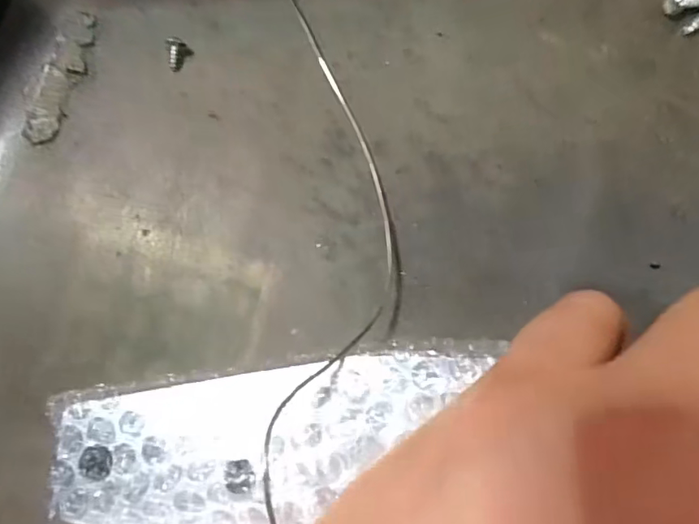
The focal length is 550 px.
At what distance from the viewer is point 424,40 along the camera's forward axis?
6.61 inches

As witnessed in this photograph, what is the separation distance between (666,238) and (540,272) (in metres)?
0.037

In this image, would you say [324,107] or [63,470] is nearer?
[63,470]

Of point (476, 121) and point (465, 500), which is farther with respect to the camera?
point (476, 121)

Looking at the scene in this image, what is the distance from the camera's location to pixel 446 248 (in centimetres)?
15.7

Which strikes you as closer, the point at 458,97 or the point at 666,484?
the point at 666,484

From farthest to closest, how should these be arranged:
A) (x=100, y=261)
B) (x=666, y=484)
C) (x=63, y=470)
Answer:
(x=100, y=261)
(x=63, y=470)
(x=666, y=484)

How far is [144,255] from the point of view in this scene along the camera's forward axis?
0.528 ft

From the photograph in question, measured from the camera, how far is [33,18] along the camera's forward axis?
0.171 metres

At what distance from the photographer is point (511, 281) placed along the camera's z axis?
15.5cm

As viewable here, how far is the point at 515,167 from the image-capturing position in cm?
16.0

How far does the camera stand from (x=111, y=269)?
0.529 ft

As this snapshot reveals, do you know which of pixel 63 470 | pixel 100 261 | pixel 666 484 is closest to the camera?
pixel 666 484

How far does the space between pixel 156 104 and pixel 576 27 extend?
0.130 m

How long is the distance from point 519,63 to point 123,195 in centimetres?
12.5

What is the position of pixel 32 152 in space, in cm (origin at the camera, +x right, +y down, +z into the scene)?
(-9.5, -3.3, 16.4)

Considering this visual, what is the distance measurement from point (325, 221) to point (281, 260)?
0.67 inches

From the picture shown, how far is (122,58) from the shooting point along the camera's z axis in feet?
0.561

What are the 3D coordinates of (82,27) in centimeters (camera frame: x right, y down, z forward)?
(-8.4, -7.4, 17.2)

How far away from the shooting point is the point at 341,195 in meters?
0.160

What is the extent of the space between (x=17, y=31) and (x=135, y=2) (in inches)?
1.46

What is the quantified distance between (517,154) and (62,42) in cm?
14.4

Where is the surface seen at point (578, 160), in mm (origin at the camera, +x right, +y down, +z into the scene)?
(67, -30, 159)
